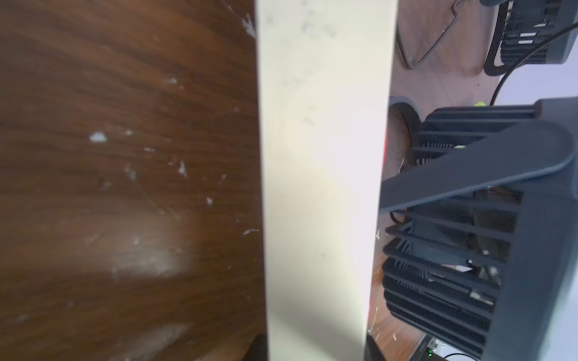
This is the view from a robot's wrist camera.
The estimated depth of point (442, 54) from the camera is 0.219 m.
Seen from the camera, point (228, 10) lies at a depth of 0.084 m.
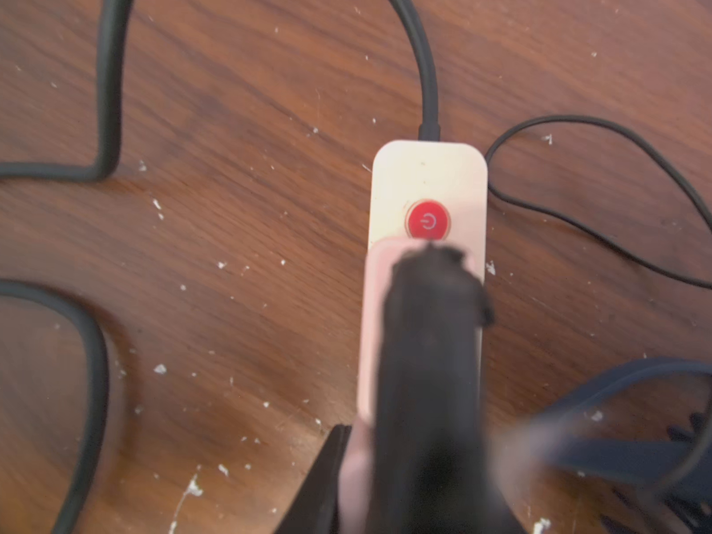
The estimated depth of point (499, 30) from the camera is 0.139 m.
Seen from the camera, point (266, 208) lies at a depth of 0.146 m.
